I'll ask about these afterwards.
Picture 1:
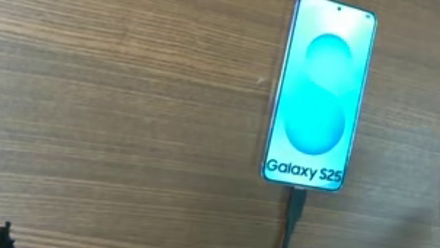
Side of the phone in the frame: right.
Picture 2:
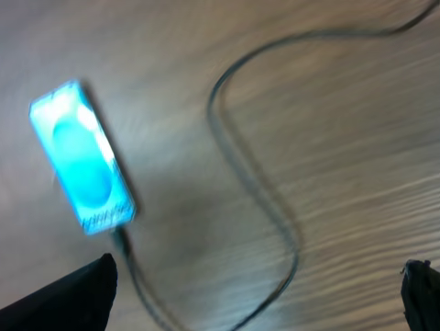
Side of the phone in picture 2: left.
